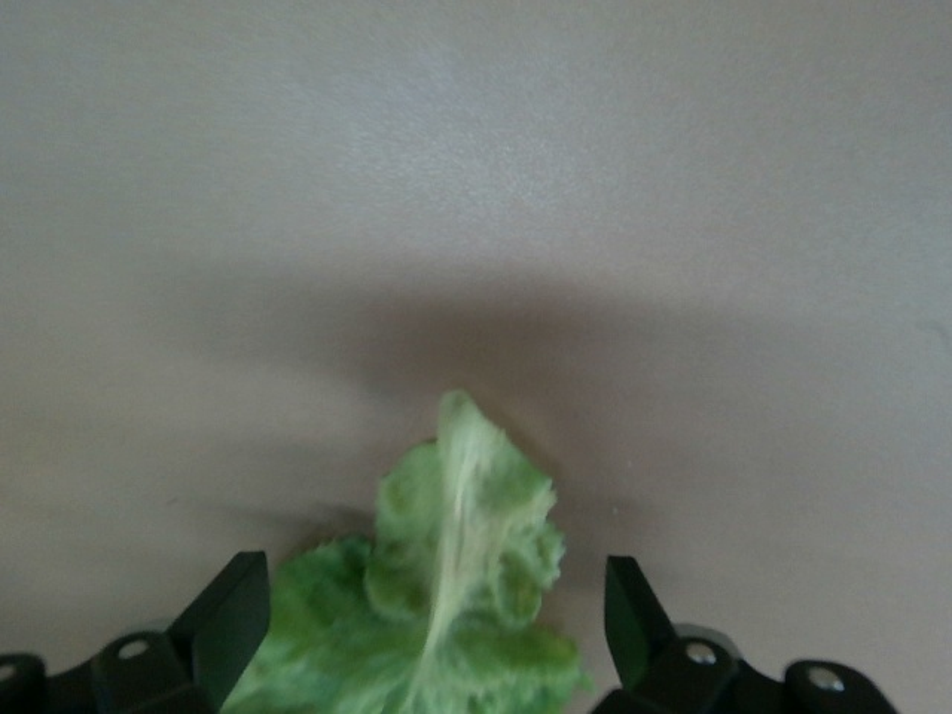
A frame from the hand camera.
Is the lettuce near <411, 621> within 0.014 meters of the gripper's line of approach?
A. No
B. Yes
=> A.
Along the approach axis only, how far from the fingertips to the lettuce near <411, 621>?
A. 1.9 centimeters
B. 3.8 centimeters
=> A.
